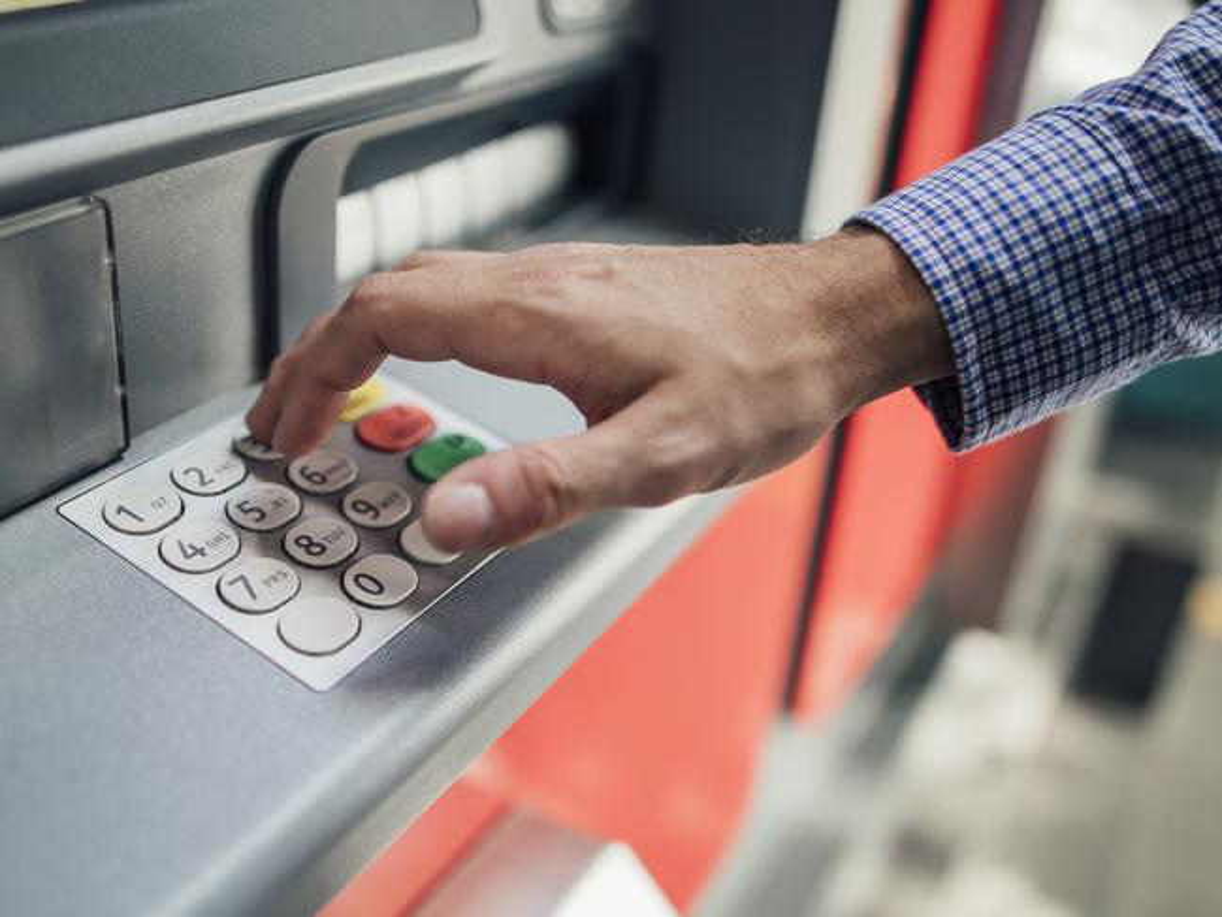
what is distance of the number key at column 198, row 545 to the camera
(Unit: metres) 0.342 metres
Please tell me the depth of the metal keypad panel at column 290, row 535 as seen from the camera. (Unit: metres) 0.349 metres
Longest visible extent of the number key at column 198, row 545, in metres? 0.015 metres
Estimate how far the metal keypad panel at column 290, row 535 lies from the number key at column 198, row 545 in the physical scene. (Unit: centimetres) 1.8 centimetres
